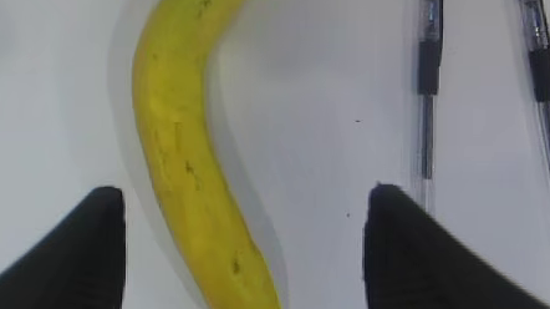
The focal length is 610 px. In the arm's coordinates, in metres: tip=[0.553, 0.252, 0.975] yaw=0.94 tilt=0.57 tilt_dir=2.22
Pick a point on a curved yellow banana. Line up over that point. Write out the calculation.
Curved yellow banana: at (198, 151)
Spot straight below the gripper: (175, 198)
Offset right in the image ≈ 0.010 m
Offset up in the image ≈ 0.021 m
Image right, in the arm's axes = (cos(yaw), sin(yaw)) = (cos(0.94), sin(0.94)) = (0.590, 0.808)
Image up, in the arm's axes = (-sin(yaw), cos(yaw)) = (-0.808, 0.590)
Move = offset right × image right + offset up × image up = 0.010 × (0.590, 0.808) + 0.021 × (-0.808, 0.590) = (-0.011, 0.020) m
New position = tip + move = (0.553, 0.252) + (-0.011, 0.020) = (0.542, 0.272) m
Length of the move = √((-0.011)² + 0.020²) = 0.023 m
Lined up before moving (within 0.02 m)? 0.023 ≥ 0.02, so no
